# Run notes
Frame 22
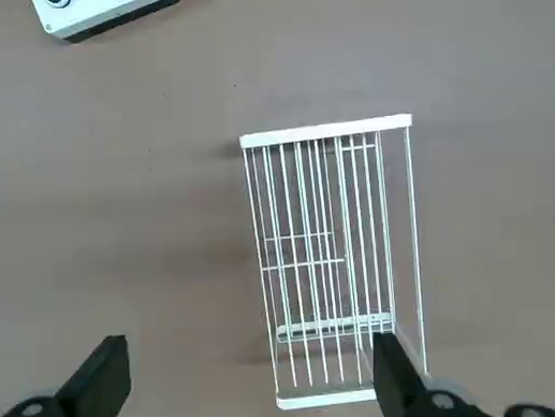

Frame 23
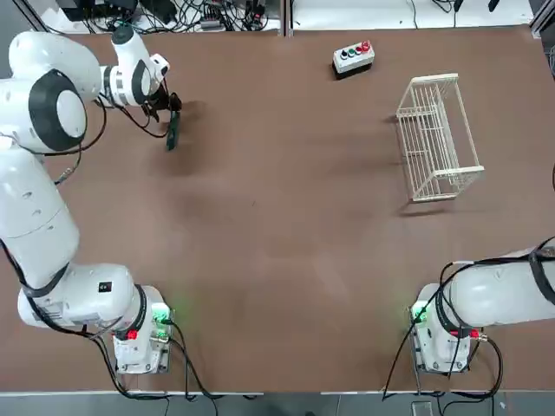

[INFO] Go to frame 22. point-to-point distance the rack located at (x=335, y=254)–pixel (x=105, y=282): 35.1 centimeters
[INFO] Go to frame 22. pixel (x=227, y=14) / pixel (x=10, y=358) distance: 62.3 centimeters
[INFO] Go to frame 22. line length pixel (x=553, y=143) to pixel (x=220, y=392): 62.8 centimeters
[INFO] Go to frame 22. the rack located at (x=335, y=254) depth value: 62.6 centimeters
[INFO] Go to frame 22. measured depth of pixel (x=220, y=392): 67.1 centimeters
